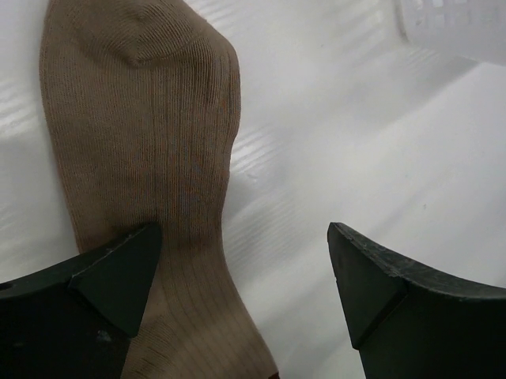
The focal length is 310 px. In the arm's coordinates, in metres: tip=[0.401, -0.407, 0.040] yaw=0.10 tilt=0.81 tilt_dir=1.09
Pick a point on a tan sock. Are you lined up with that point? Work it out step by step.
Tan sock: at (139, 78)
Going straight down, the gripper lands at: (223, 215)
Offset right in the image ≈ -0.039 m
Offset up in the image ≈ 0.067 m
Image right, in the arm's axes = (cos(yaw), sin(yaw)) = (cos(0.10), sin(0.10)) = (0.995, 0.100)
Image up, in the arm's axes = (-sin(yaw), cos(yaw)) = (-0.100, 0.995)
Move = offset right × image right + offset up × image up = -0.039 × (0.995, 0.100) + 0.067 × (-0.100, 0.995) = (-0.046, 0.063) m
New position = tip + move = (0.401, -0.407) + (-0.046, 0.063) = (0.355, -0.344) m
Distance to move = √((-0.046)² + 0.063²) = 0.078 m
Lined up (within 0.02 m)? 0.078 ≥ 0.02, so no
